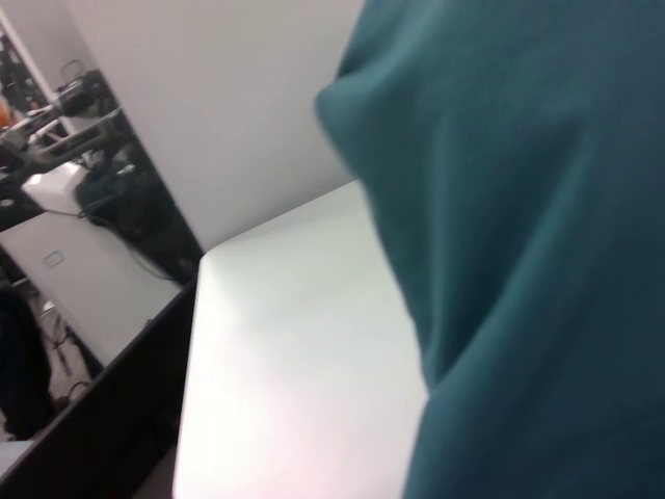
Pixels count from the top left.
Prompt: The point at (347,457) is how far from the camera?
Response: From the viewpoint of this photo, the point at (347,457) is 35.7 centimetres away.

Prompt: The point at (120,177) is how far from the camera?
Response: From the viewpoint of this photo, the point at (120,177) is 153.6 centimetres away.

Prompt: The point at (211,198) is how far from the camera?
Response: From the viewpoint of this photo, the point at (211,198) is 73.8 centimetres away.

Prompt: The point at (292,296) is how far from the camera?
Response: From the viewpoint of this photo, the point at (292,296) is 55.2 centimetres away.

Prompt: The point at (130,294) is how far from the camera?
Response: From the viewpoint of this photo, the point at (130,294) is 181.1 centimetres away.

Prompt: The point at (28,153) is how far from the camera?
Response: From the viewpoint of this photo, the point at (28,153) is 146.6 centimetres away.

